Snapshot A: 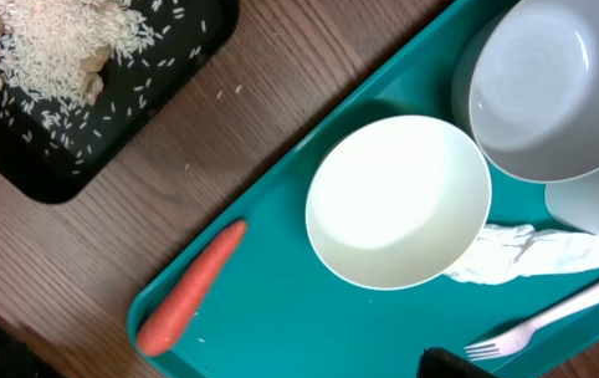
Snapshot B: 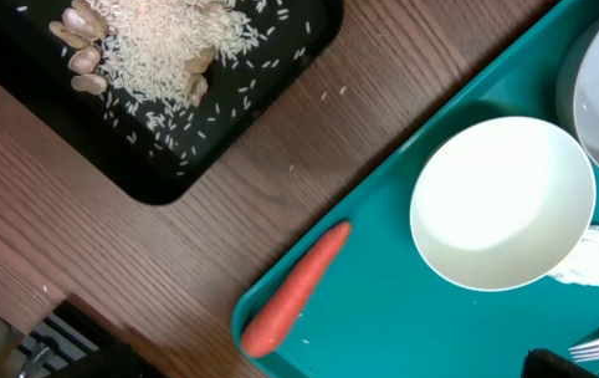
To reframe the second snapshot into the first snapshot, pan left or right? right
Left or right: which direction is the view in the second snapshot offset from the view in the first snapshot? left
